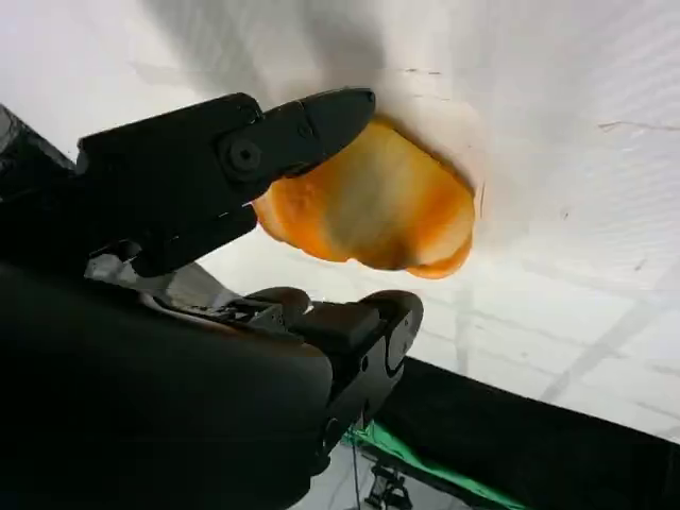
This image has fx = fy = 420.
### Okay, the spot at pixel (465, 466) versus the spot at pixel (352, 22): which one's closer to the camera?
the spot at pixel (352, 22)

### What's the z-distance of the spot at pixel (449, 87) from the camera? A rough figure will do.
14 centimetres

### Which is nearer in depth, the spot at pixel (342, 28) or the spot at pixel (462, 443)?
the spot at pixel (342, 28)

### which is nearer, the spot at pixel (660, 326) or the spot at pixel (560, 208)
the spot at pixel (560, 208)

